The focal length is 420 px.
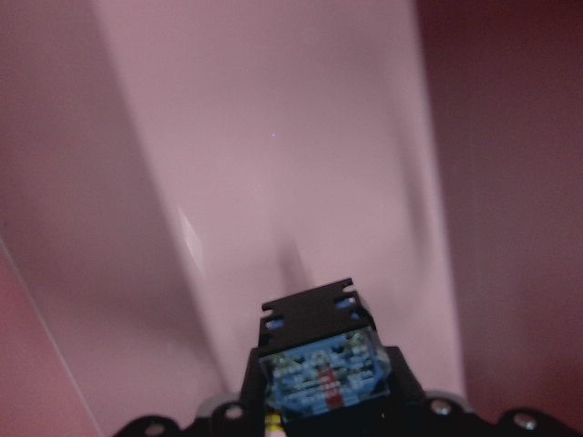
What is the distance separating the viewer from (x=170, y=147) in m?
0.135

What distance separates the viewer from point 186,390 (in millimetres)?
166

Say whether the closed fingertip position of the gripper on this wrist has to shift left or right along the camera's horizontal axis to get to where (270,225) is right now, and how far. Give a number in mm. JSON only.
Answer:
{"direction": "left", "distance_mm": 20}

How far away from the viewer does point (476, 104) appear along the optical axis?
0.137 metres

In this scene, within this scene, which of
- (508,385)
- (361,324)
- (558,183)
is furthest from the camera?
(508,385)

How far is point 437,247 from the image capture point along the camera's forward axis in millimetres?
153

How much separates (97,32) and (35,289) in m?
0.089

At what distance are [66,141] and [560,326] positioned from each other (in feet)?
0.631

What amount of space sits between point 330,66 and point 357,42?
11mm

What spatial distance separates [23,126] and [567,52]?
171 millimetres

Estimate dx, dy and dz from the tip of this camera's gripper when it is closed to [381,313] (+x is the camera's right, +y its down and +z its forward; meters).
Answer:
(0.022, -0.022, 0.001)

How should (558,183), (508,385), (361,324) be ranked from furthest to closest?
1. (508,385)
2. (558,183)
3. (361,324)

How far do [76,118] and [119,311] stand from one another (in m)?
0.069

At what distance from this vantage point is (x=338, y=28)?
128 millimetres

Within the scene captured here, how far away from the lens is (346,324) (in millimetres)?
125

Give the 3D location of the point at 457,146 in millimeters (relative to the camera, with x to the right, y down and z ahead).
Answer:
(55, -25, 141)

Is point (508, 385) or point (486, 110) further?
point (508, 385)

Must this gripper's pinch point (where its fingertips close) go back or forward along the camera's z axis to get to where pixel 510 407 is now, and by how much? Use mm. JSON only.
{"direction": "forward", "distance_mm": 19}

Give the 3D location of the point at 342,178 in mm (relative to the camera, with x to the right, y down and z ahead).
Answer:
(17, -14, 143)

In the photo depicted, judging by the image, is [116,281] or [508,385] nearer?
[116,281]

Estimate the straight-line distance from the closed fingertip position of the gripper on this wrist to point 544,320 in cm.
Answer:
8.9

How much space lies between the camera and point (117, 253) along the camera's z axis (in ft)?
0.478

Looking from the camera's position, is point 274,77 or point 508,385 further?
point 508,385

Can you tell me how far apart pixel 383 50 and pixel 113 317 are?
13.0 cm

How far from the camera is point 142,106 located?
0.130 meters

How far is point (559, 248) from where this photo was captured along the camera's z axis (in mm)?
155

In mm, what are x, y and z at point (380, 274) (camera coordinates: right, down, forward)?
(32, 20, 156)
